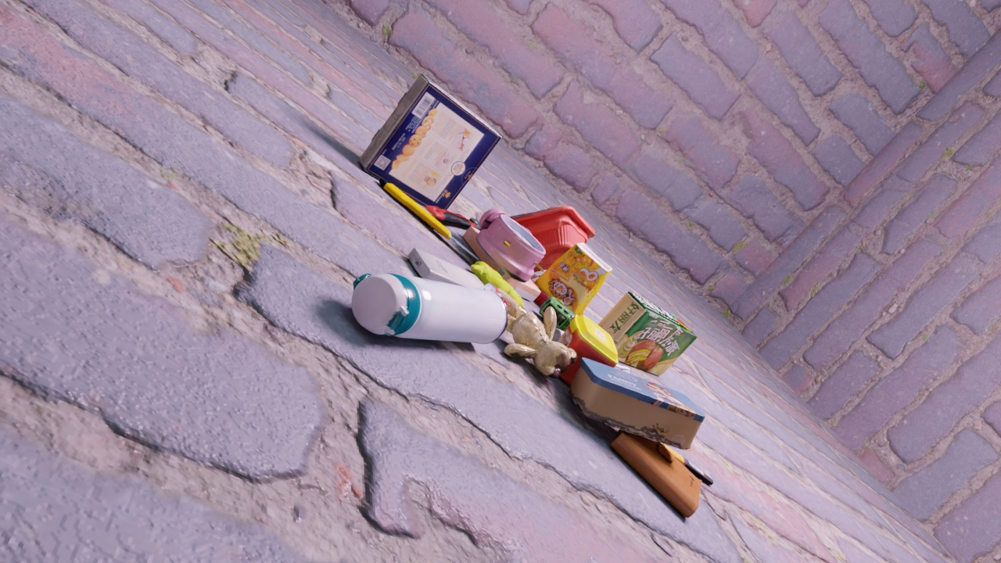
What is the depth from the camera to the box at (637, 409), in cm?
95.4
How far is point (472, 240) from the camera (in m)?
1.241
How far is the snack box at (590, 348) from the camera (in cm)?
102.8
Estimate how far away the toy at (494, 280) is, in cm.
110.8
